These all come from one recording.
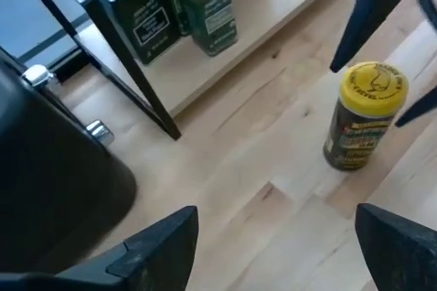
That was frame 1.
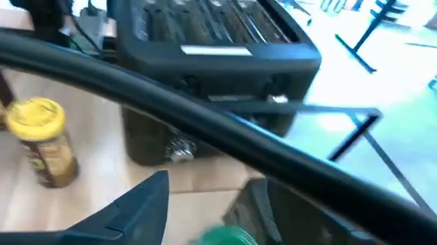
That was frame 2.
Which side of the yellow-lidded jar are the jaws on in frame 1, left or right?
Left.

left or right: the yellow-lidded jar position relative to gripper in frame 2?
Left.

